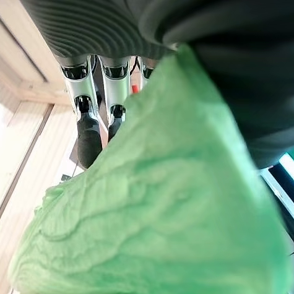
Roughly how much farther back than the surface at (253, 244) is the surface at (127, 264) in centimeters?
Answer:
2.7
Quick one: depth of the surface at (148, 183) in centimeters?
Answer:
9.1
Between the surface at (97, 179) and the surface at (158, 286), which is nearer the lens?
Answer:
surface at (158, 286)
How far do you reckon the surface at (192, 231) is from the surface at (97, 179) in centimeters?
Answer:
6.5
